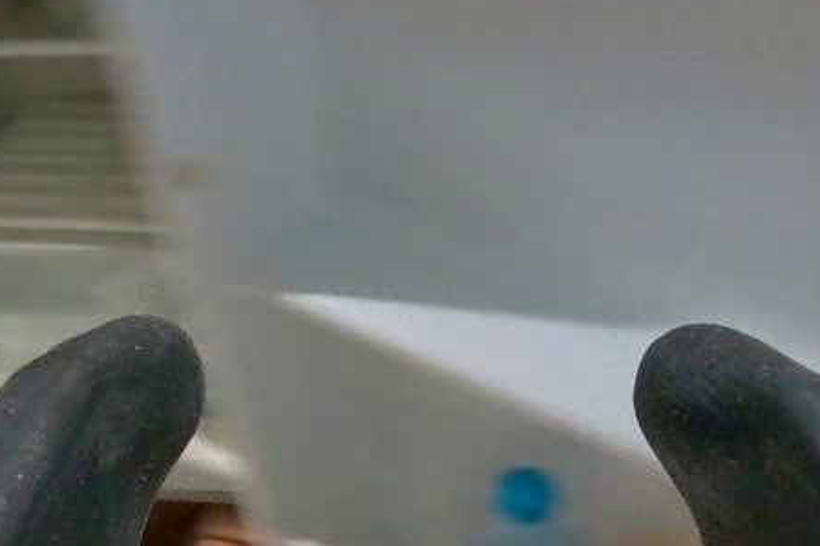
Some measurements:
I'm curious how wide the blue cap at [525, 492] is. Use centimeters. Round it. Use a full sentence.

Side to side, the width of the blue cap at [525, 492] is about 3 centimeters.

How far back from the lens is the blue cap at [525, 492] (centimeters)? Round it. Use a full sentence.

The blue cap at [525, 492] is at a depth of 40 centimeters.

